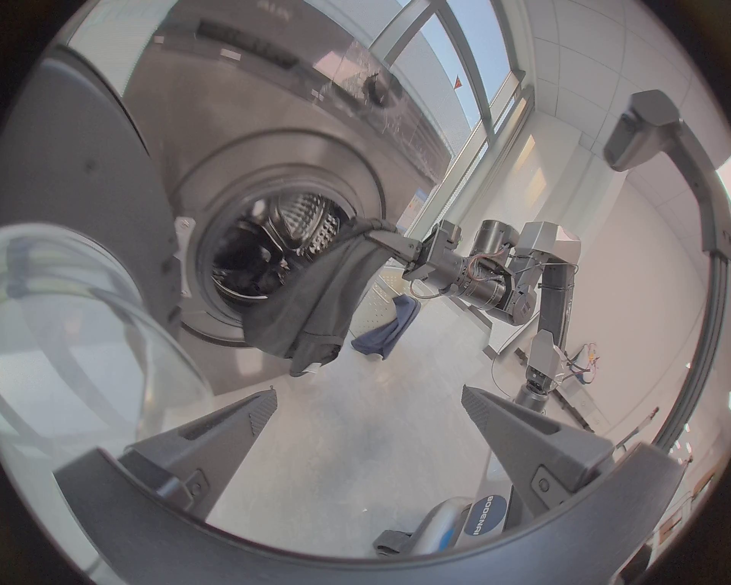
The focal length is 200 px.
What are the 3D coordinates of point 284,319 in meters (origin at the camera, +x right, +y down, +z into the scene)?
(-0.114, 0.038, 0.264)

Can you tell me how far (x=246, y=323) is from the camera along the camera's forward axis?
0.879 ft

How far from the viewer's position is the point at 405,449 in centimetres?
61.9

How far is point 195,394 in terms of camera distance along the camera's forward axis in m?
0.378

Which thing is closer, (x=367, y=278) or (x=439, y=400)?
(x=367, y=278)

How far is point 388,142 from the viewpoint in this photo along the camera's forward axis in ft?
0.934

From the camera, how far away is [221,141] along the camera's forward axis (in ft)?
0.507

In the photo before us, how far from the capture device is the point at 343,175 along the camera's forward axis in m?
0.302

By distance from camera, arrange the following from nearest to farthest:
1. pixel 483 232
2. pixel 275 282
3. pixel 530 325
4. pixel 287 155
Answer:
pixel 287 155 → pixel 483 232 → pixel 275 282 → pixel 530 325

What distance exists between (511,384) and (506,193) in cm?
210.1

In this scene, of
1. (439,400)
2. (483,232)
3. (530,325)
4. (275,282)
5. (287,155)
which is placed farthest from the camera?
(530,325)

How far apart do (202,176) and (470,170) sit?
243.9 centimetres

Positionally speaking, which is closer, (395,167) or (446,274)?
(446,274)

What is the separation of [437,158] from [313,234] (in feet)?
1.575

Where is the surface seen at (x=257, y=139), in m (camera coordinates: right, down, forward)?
(-0.129, -0.184, 0.181)

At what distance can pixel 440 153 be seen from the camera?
376mm

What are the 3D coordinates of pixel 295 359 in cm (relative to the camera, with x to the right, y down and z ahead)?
(-11.3, 10.9, 30.1)

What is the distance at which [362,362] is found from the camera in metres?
0.907

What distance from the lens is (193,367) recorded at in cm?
32.6

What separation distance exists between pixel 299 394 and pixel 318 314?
19.68 inches

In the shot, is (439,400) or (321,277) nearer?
(321,277)

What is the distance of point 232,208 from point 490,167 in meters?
2.491

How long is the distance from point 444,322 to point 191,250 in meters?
1.959
